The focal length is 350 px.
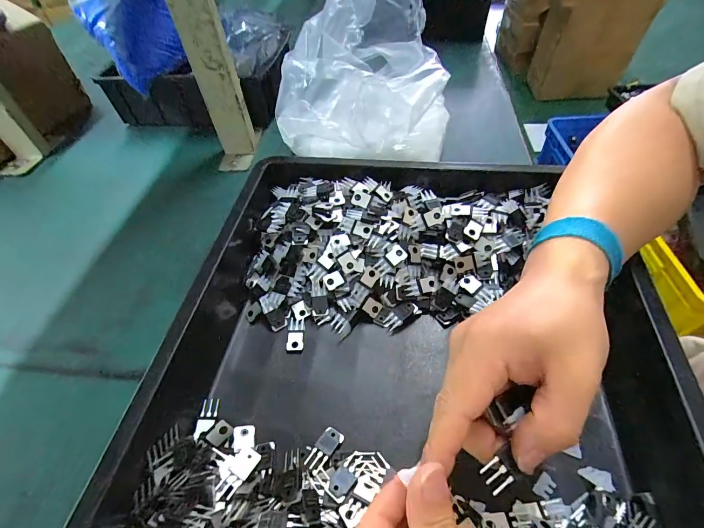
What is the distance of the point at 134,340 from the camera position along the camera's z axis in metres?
0.359

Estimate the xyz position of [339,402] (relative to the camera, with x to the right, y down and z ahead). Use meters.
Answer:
(-0.010, 0.118, 0.301)

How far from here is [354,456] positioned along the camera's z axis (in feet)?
0.884

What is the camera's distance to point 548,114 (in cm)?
201.1

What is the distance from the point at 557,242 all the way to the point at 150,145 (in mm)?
629

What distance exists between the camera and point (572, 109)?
78.70 inches

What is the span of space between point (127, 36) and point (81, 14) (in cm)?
11.4

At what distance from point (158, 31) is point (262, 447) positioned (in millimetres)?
609

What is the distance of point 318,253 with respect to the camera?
0.354m

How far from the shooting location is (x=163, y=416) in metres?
0.293

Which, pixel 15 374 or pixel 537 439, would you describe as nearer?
pixel 537 439

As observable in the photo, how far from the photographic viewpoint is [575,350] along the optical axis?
18.4 centimetres

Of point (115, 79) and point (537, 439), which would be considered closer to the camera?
point (537, 439)

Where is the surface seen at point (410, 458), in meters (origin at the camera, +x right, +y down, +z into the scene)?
(0.045, 0.149, 0.269)

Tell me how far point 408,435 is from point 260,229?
0.795ft

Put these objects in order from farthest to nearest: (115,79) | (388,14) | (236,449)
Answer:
(115,79)
(388,14)
(236,449)

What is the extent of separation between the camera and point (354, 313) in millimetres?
339

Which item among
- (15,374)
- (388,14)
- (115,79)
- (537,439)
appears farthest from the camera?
(115,79)

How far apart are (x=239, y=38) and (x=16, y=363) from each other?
542mm

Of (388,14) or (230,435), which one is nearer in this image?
(230,435)

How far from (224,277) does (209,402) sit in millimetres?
121

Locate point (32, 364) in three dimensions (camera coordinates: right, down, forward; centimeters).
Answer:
(-31.2, 9.8, 34.4)

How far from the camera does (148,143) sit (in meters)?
0.604
